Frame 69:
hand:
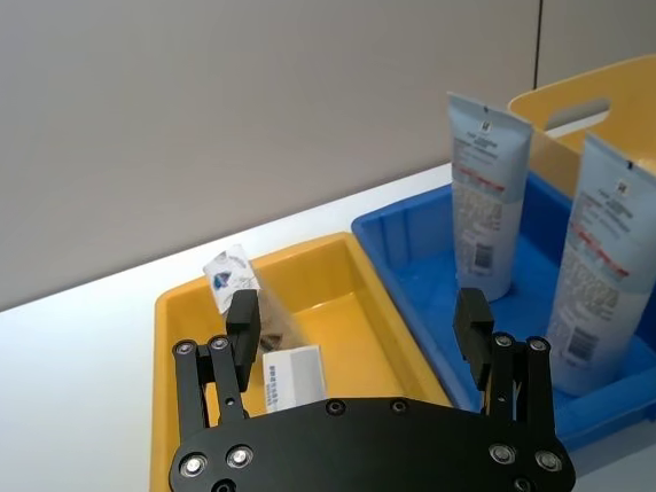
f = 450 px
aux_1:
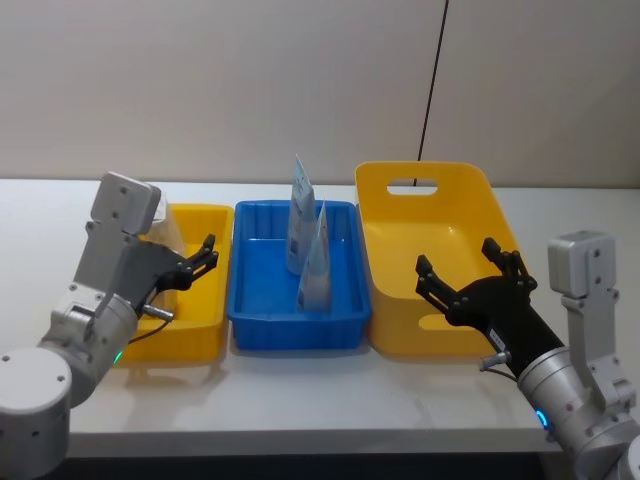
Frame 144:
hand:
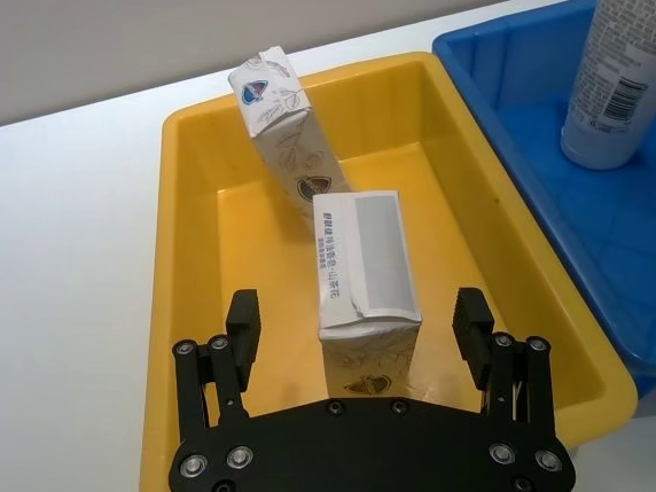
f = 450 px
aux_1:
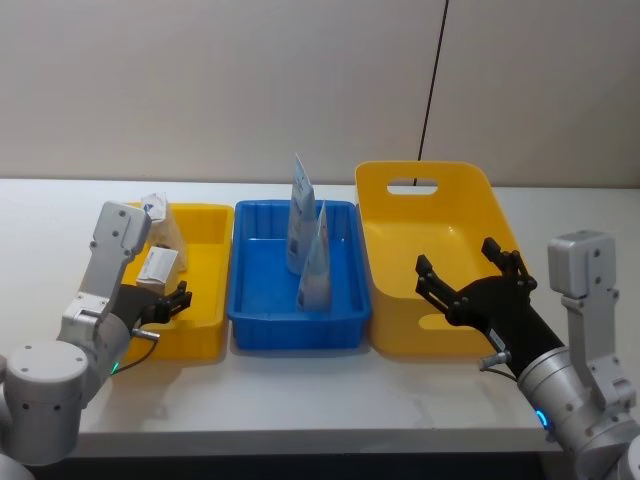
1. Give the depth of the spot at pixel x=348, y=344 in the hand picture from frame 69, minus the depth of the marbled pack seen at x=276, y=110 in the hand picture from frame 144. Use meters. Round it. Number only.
0.18
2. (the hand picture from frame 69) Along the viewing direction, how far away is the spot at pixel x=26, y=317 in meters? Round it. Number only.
0.48
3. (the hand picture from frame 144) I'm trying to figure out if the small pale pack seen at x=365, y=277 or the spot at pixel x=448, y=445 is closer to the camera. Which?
spot at pixel x=448, y=445
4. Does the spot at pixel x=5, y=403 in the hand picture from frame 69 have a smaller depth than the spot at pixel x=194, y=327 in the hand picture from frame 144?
no
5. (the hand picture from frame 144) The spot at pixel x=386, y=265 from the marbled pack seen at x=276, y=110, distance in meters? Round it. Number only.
0.10
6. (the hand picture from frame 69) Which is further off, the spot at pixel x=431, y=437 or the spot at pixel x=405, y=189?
spot at pixel x=405, y=189
